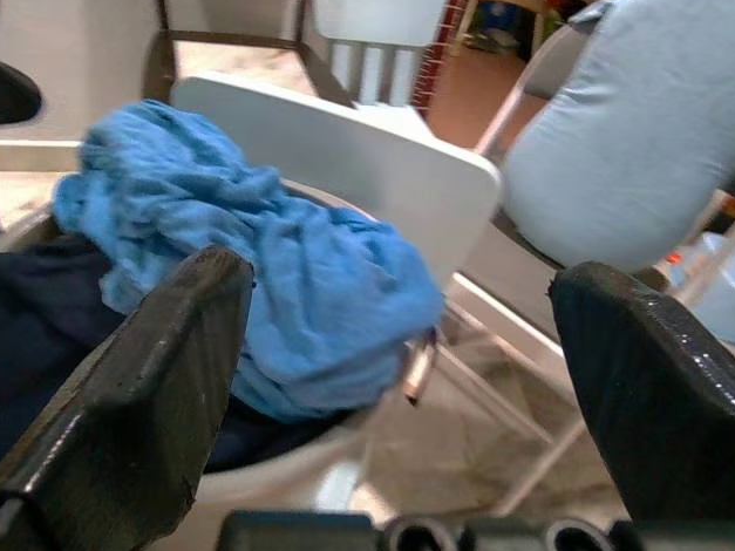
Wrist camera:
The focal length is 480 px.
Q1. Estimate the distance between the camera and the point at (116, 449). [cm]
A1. roughly 5.9 cm

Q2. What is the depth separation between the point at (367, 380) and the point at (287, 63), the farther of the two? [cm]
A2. roughly 81.5 cm

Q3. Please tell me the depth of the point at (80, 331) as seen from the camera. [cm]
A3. roughly 28.3 cm

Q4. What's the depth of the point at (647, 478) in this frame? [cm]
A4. roughly 7.4 cm

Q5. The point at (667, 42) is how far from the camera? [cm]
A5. roughly 70.6 cm

